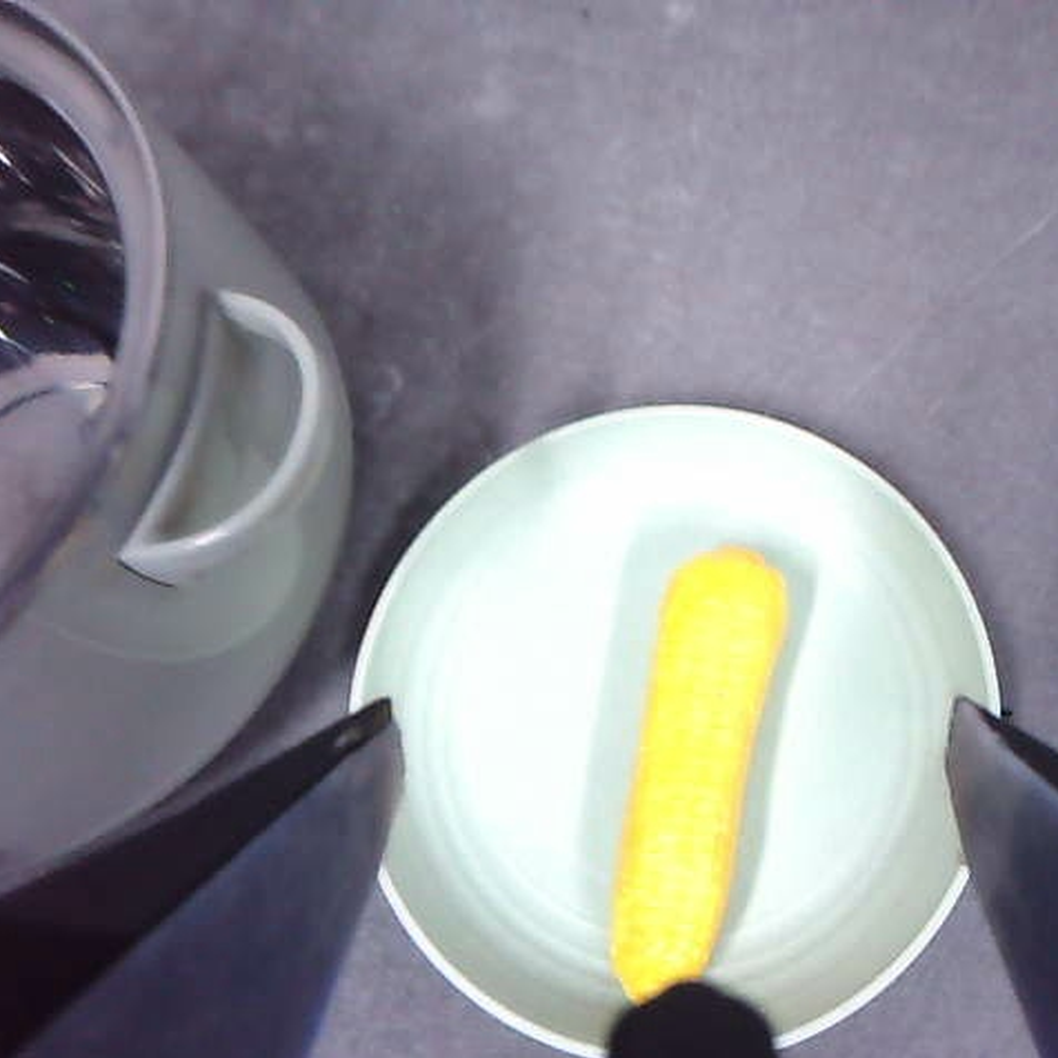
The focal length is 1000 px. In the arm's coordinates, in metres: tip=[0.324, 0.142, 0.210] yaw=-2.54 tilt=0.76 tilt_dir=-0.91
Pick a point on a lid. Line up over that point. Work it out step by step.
Lid: pixel (52, 323)
Going straight down, the gripper lands at: (699, 840)
Error right in the image ≈ -0.235 m
Error up in the image ≈ 0.178 m
Image right, in the arm's axes = (cos(yaw), sin(yaw)) = (cos(-2.54), sin(-2.54)) = (-0.824, -0.566)
Image up, in the arm's axes = (-sin(yaw), cos(yaw)) = (0.566, -0.824)
Move = error right × image right + error up × image up = -0.235 × (-0.824, -0.566) + 0.178 × (0.566, -0.824) = (0.294, -0.014) m
New position = tip + move = (0.324, 0.142) + (0.294, -0.014) = (0.618, 0.128) m
Distance to move = √(0.294² + (-0.014)²) = 0.294 m
Lined up to begin with (within 0.02 m)? 0.294 ≥ 0.02, so no
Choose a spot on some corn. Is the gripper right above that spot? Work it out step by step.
Corn: pixel (725, 605)
Going straight down, the gripper lands at: (699, 840)
Error right in the image ≈ 0.008 m
Error up in the image ≈ 0.068 m
Image right, in the arm's axes = (cos(yaw), sin(yaw)) = (cos(-2.54), sin(-2.54)) = (-0.824, -0.566)
Image up, in the arm's axes = (-sin(yaw), cos(yaw)) = (0.566, -0.824)
Move = error right × image right + error up × image up = 0.008 × (-0.824, -0.566) + 0.068 × (0.566, -0.824) = (0.032, -0.061) m
New position = tip + move = (0.324, 0.142) + (0.032, -0.061) = (0.356, 0.081) m
Distance to move = √(0.032² + (-0.061)²) = 0.069 m
Lined up (within 0.02 m)? 0.069 ≥ 0.02, so no
